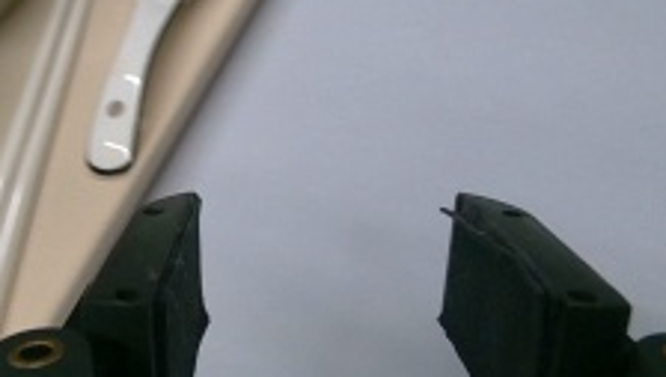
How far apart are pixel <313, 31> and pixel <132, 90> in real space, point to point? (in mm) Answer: About 66 mm.
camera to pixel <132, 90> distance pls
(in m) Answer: About 0.206 m.
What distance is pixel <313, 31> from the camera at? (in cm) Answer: About 22.7 cm.
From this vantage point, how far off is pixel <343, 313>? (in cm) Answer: About 16.8 cm.
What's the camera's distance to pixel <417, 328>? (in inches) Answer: About 6.4 in.
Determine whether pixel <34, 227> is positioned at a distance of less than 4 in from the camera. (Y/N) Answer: N.
